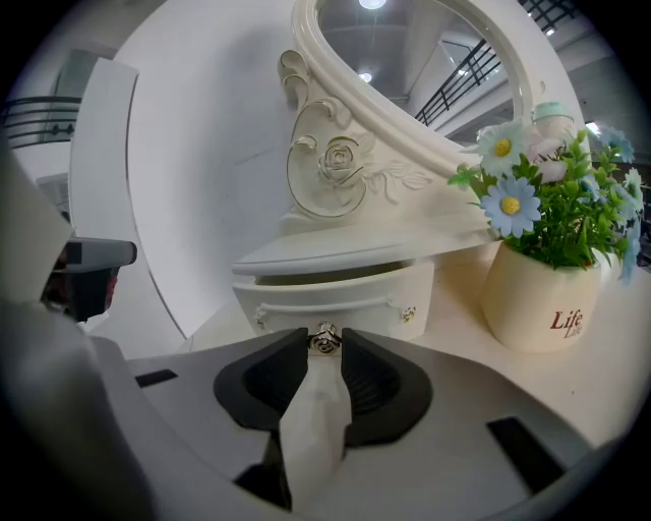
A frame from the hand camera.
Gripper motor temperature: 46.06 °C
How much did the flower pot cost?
I can't tell the flower pot's price from the photo.
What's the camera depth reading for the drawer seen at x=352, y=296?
10.8 cm
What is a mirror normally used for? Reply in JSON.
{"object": "mirror", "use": "seeing one's reflection"}
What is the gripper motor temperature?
The gripper motor temperature is 46.06 °C.
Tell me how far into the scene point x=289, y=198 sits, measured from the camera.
26.3 cm
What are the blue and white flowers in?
A cream-colored pot
